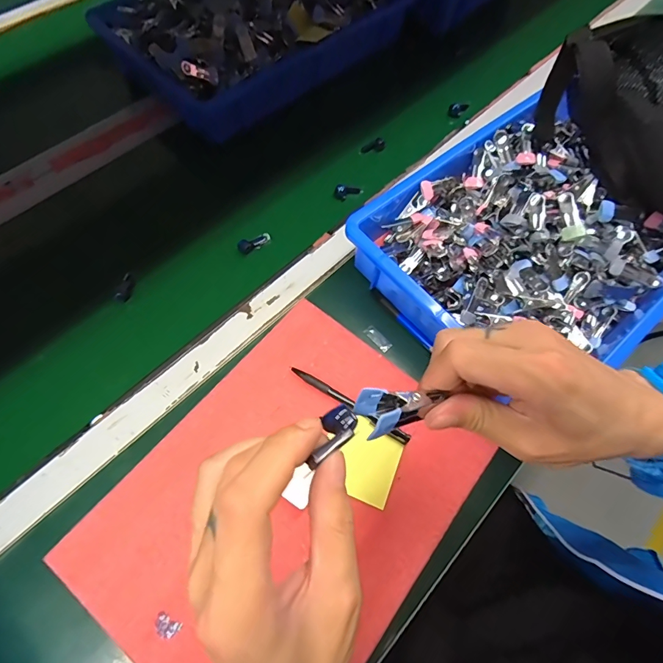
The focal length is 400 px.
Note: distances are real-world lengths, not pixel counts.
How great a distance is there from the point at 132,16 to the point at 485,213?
0.592 m

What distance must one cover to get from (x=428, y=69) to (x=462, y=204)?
15.26 inches

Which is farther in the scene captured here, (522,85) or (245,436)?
(522,85)

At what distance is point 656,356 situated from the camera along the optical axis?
108.9cm

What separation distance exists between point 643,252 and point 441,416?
0.395 metres

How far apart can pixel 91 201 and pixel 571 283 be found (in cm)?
88.8

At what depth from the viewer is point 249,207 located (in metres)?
0.872

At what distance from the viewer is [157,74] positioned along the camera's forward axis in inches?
20.63

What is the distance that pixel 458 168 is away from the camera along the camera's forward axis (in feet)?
1.675

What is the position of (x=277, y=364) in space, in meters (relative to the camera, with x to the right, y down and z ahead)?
(-0.059, 0.036, 0.437)

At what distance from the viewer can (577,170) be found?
474 mm

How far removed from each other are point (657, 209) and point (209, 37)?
1.920ft

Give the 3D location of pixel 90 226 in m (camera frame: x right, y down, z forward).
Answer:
(-0.518, -0.225, 0.860)

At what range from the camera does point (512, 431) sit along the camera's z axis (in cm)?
21.8

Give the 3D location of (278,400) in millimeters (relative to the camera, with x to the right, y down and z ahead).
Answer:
(-56, 73, 420)

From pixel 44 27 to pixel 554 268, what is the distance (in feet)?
3.128

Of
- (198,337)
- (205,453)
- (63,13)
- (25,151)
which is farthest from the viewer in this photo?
(25,151)

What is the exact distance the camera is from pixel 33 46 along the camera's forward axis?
2.430 ft

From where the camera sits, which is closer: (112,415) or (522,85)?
(112,415)

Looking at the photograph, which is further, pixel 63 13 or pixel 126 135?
pixel 63 13

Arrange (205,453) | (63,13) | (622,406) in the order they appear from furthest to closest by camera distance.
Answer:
(63,13), (205,453), (622,406)

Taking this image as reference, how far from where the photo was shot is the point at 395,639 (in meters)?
0.356

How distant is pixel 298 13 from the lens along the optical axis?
0.572m
